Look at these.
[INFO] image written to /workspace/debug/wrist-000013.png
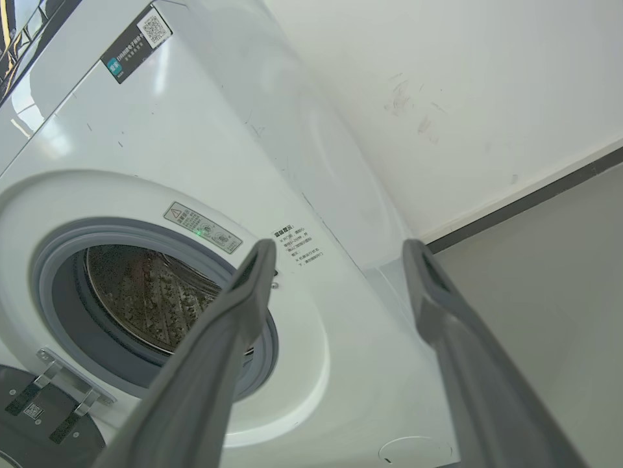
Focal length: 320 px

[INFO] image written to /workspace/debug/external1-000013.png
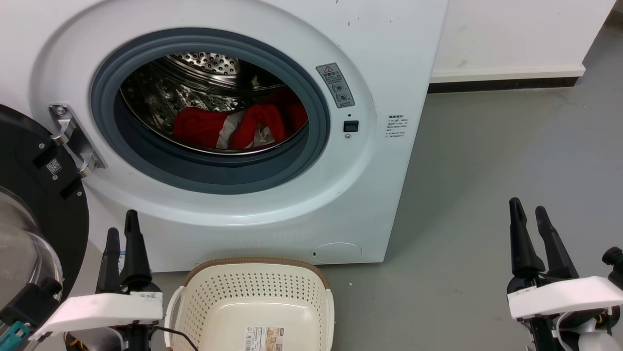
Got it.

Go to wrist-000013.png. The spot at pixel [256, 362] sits 46.0 centimeters from the camera.
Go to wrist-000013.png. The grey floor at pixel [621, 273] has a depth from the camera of 57.8 centimeters.
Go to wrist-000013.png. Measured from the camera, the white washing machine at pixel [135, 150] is 30.7 centimeters away.
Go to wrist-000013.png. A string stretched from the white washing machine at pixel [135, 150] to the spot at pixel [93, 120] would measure 4.2 centimeters.
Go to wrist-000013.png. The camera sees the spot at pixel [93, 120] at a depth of 30.0 centimeters.
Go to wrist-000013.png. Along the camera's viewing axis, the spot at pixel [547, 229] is 78.6 centimeters out.
